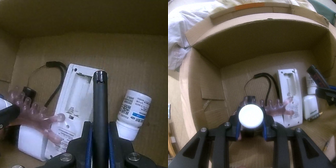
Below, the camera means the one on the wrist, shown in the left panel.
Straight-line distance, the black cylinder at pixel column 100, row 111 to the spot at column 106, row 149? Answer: 28 millimetres
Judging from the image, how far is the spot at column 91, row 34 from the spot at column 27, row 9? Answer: 89 millimetres
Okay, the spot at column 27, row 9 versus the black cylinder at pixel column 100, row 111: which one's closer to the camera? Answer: the black cylinder at pixel column 100, row 111
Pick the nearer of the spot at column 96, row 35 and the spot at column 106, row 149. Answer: the spot at column 106, row 149
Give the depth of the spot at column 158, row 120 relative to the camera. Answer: 150 millimetres
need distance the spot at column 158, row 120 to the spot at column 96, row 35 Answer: 129 millimetres
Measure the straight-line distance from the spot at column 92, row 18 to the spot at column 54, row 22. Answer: 52 millimetres
